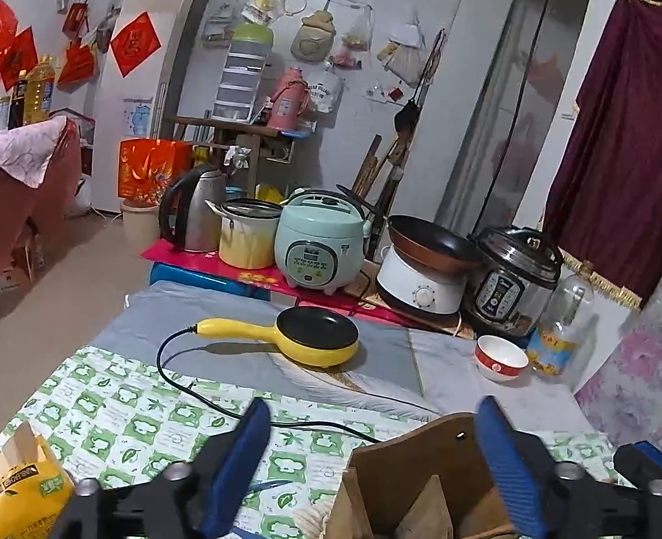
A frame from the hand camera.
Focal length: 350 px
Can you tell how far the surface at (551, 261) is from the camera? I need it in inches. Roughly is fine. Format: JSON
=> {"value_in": 31}
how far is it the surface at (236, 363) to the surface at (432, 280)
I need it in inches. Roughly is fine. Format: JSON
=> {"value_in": 19}
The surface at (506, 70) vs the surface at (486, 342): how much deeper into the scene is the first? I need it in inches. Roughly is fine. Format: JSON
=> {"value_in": 44}
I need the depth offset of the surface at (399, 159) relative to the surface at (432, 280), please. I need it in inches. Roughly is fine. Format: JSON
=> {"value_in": 54}
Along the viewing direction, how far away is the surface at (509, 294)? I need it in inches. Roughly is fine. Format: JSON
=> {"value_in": 30}
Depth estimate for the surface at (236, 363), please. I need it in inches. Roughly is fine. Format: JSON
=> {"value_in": 21}
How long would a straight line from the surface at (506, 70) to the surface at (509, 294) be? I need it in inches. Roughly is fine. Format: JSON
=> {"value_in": 74}
